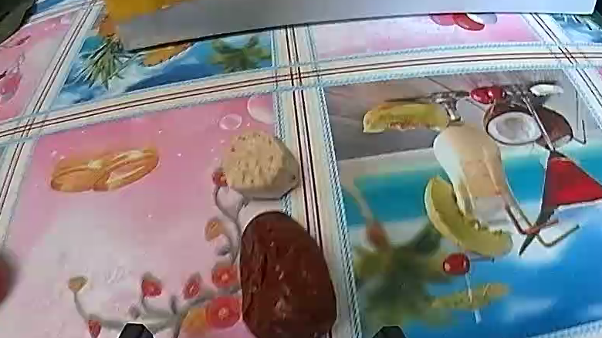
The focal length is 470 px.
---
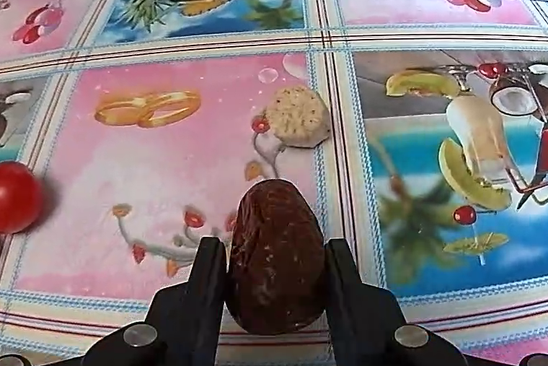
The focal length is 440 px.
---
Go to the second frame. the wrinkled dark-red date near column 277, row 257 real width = 25 millimetres.
